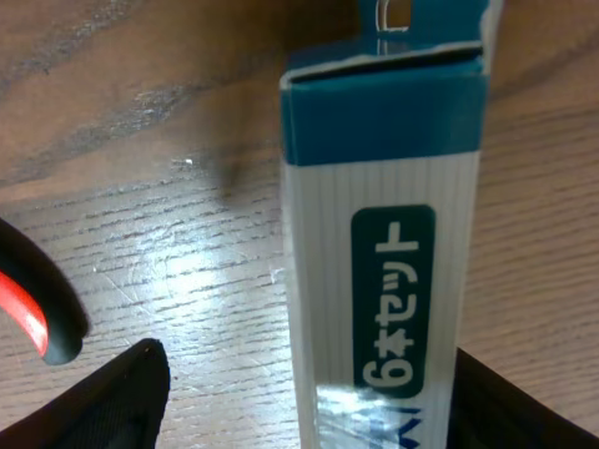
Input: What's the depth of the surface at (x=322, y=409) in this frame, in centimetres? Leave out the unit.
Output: 5.6
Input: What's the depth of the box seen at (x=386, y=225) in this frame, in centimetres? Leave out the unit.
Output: 4.3
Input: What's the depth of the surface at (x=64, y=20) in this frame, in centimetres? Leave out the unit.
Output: 10.0
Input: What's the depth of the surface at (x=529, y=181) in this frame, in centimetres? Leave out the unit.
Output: 12.3
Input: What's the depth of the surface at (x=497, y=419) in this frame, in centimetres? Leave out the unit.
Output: 6.4
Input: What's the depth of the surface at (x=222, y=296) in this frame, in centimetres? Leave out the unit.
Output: 13.7
